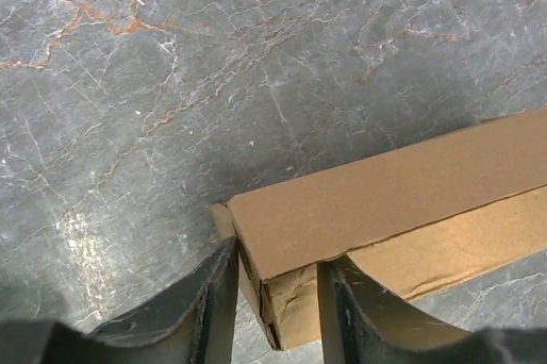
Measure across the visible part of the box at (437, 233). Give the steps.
Actual size: about 5.8 cm
Opposite edges: (412, 146), (453, 284)
Apparent size = sqrt((453 - 412)^2 + (284 - 146)^2) = 144 px
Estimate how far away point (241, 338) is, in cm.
23.9
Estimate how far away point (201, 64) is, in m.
0.227
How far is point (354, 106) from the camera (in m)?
0.252
